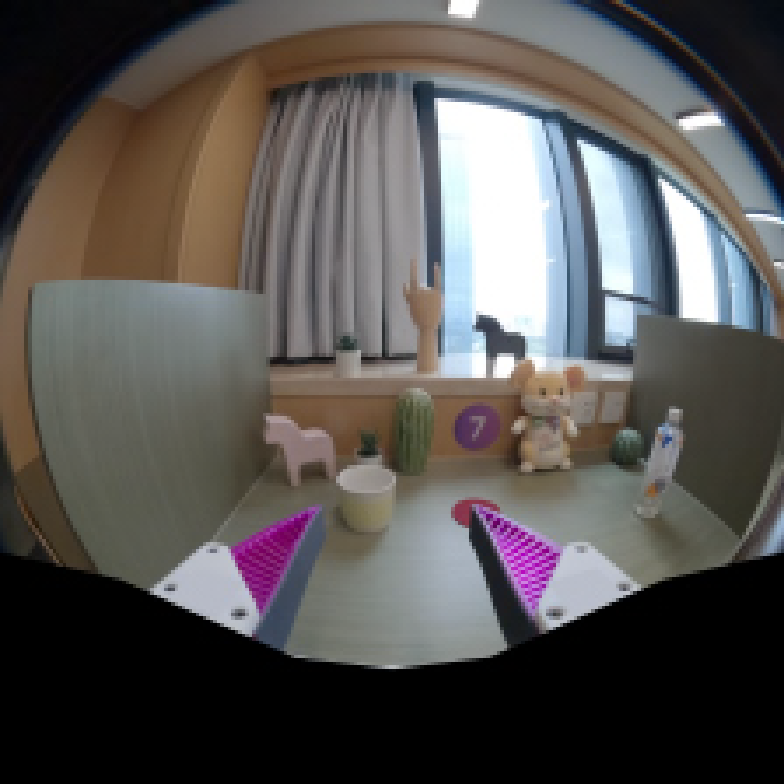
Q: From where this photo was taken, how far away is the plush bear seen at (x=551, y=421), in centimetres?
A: 62.2 cm.
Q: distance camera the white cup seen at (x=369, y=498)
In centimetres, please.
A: 43.8 cm.
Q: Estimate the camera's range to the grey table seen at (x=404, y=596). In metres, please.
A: 0.330 m.
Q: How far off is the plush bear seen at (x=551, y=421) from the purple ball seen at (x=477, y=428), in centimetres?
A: 18.2 cm.
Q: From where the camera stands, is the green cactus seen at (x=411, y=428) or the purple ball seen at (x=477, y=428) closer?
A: The green cactus.
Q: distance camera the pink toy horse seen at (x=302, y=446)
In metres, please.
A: 0.593 m.
